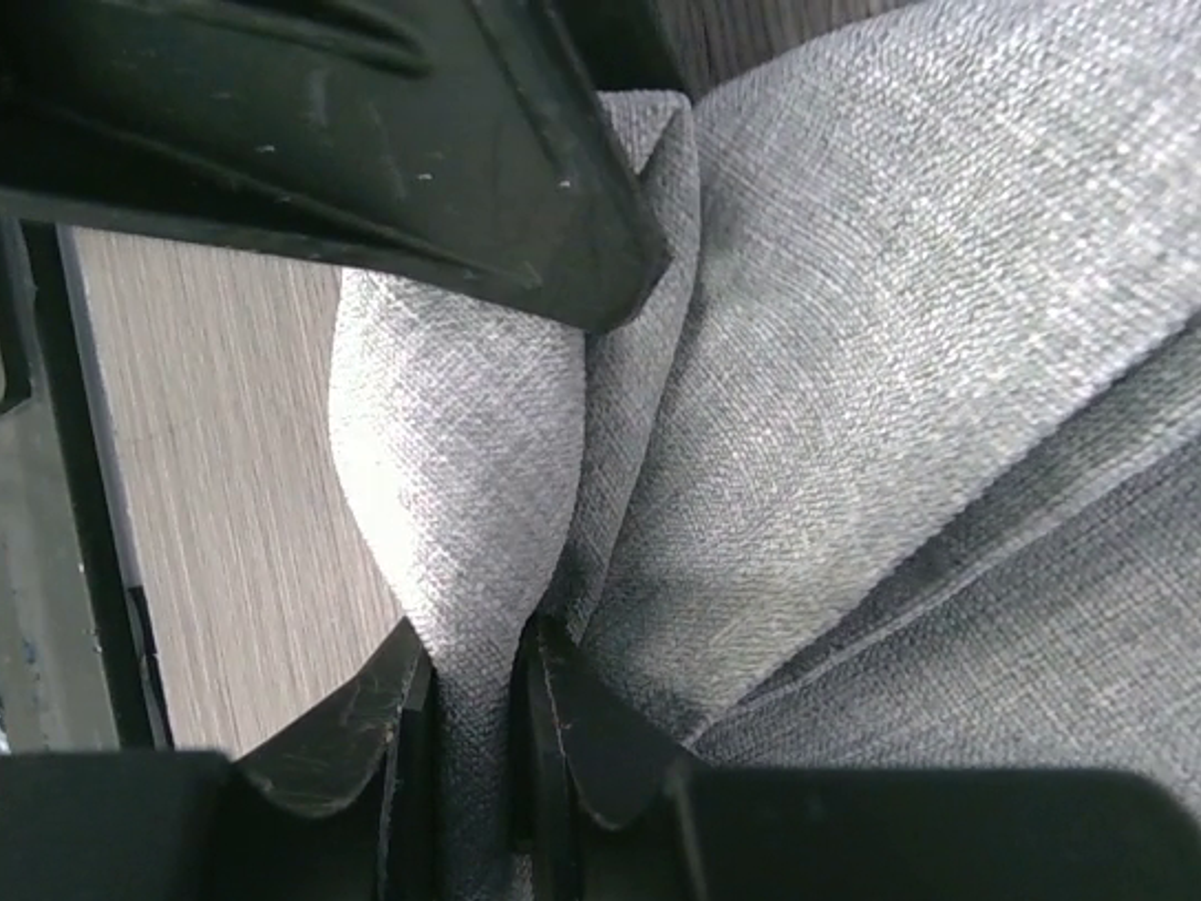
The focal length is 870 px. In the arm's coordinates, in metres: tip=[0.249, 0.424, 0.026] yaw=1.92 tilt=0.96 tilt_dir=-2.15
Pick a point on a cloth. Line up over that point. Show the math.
Cloth: pixel (864, 491)
Spot straight below the gripper: (523, 622)
Gap right in the picture ≈ 0.059 m
Gap up in the picture ≈ 0.028 m
Picture right, in the arm's axes = (cos(yaw), sin(yaw)) = (cos(1.92), sin(1.92)) = (-0.342, 0.940)
Picture up, in the arm's axes = (-sin(yaw), cos(yaw)) = (-0.940, -0.342)
Move = gap right · picture right + gap up · picture up = 0.059 · (-0.342, 0.940) + 0.028 · (-0.940, -0.342) = (-0.046, 0.046) m
New position = tip + move = (0.249, 0.424) + (-0.046, 0.046) = (0.203, 0.470) m
Distance to move = √((-0.046)² + 0.046²) = 0.065 m
Lined up already (within 0.02 m)? 0.065 ≥ 0.02, so no
